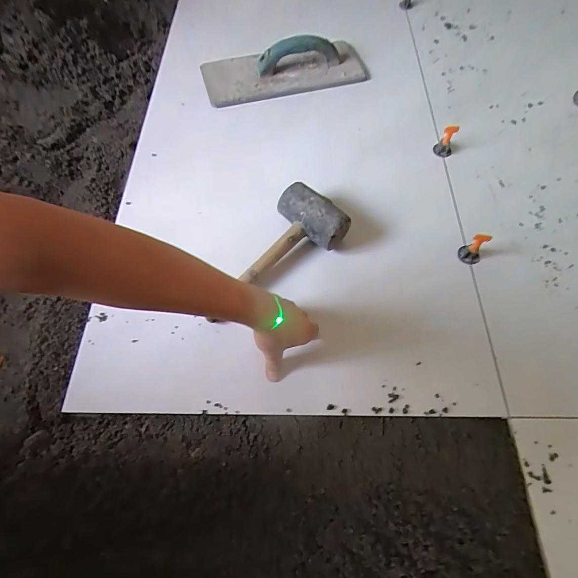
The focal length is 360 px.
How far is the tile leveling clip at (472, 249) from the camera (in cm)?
56.6
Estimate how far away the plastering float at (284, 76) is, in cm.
72.9
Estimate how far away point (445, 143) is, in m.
0.654
